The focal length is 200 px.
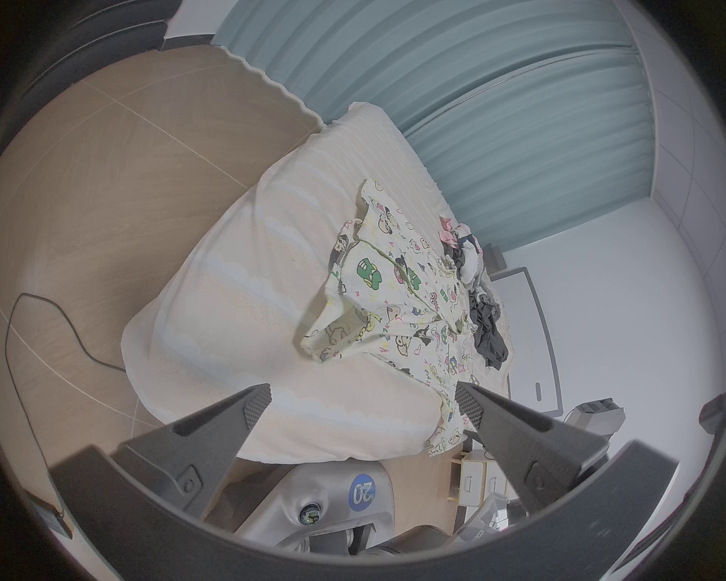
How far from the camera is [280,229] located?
20.6 cm

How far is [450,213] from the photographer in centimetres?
122.1

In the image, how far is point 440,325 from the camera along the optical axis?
0.429m

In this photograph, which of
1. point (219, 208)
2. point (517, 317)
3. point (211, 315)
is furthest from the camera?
point (517, 317)

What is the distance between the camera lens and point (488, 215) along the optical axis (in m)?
1.645

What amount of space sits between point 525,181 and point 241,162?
2.049 m

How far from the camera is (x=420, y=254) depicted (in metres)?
0.485

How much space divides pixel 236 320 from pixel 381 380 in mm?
184

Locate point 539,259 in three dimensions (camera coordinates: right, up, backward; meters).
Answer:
(1.888, 0.329, -1.632)

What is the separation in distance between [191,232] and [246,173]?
35.6cm

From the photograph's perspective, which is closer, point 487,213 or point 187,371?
point 187,371

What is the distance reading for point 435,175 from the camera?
1.436m

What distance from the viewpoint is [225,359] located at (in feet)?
0.421

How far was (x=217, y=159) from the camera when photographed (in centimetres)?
55.7

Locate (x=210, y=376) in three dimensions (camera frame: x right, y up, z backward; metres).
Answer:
(-0.114, -0.065, -0.117)

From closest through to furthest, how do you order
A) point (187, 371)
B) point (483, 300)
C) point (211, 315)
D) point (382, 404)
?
point (187, 371) < point (211, 315) < point (382, 404) < point (483, 300)

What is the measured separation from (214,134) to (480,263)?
130.0 centimetres

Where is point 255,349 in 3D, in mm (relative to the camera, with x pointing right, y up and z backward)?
(-88, -49, -147)

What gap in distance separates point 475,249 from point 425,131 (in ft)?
3.403

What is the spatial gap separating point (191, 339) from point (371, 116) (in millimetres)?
1012

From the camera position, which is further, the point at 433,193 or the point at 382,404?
the point at 433,193

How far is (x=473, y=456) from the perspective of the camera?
3.778 feet

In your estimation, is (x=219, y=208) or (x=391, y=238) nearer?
(x=391, y=238)
